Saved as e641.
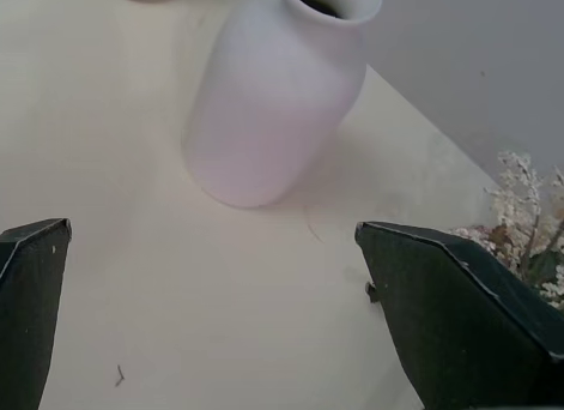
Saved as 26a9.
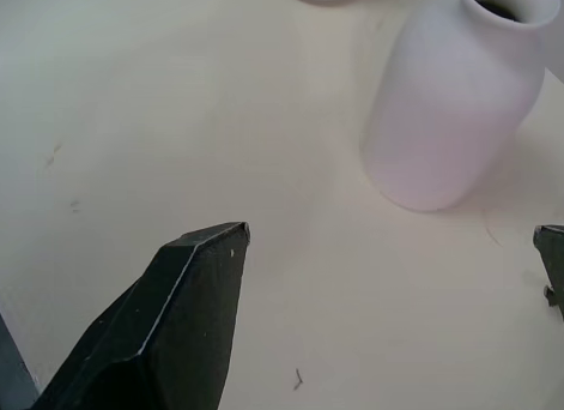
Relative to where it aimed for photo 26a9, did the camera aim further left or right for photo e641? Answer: right
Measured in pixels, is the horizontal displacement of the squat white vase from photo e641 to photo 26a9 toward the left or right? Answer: right
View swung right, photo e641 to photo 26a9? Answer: no
